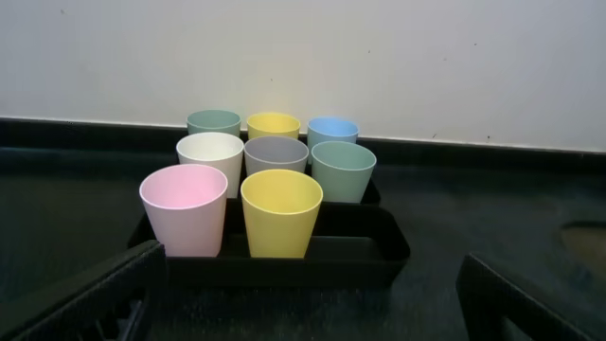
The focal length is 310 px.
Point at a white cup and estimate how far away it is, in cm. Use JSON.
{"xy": [213, 150], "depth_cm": 37.2}
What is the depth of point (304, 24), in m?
0.425
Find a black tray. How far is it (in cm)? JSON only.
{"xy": [358, 250], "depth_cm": 34.5}
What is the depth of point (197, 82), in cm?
45.0
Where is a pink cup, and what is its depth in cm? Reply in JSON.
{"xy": [182, 189], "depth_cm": 30.1}
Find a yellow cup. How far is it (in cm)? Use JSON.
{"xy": [282, 194], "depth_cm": 31.6}
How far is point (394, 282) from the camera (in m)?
0.313
